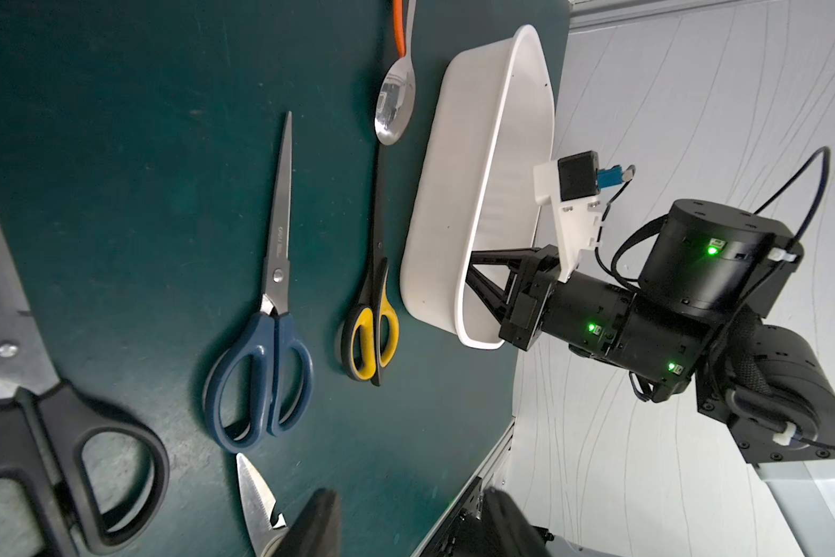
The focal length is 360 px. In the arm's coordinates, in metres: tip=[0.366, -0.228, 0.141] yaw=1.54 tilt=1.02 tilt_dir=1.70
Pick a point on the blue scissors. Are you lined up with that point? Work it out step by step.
Blue scissors: at (267, 342)
Spot straight below the gripper: (170, 377)
Offset right in the picture ≈ 0.043 m
Offset up in the picture ≈ 0.002 m
Picture right, in the arm's axes = (cos(yaw), sin(yaw)) = (cos(1.54), sin(1.54)) = (0.031, 1.000)
Picture up, in the arm's axes = (-sin(yaw), cos(yaw)) = (-1.000, 0.031)
Move = offset right × picture right + offset up × picture up = 0.043 × (0.031, 1.000) + 0.002 × (-1.000, 0.031) = (-0.001, 0.043) m
Target = tip + move = (0.366, -0.228) + (-0.001, 0.043) = (0.365, -0.185) m
Length of the move = √((-0.001)² + 0.043²) = 0.043 m
Lined up (within 0.02 m)? 0.043 ≥ 0.02, so no
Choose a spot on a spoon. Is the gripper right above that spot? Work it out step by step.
Spoon: at (395, 102)
Spot straight below the gripper: (170, 377)
Offset right in the picture ≈ 0.160 m
Offset up in the picture ≈ 0.123 m
Picture right, in the arm's axes = (cos(yaw), sin(yaw)) = (cos(1.54), sin(1.54)) = (0.031, 1.000)
Picture up, in the arm's axes = (-sin(yaw), cos(yaw)) = (-1.000, 0.031)
Move = offset right × picture right + offset up × picture up = 0.160 × (0.031, 1.000) + 0.123 × (-1.000, 0.031) = (-0.118, 0.164) m
Target = tip + move = (0.366, -0.228) + (-0.118, 0.164) = (0.248, -0.064) m
Length of the move = √((-0.118)² + 0.164²) = 0.202 m
Lined up (within 0.02 m)? 0.202 ≥ 0.02, so no
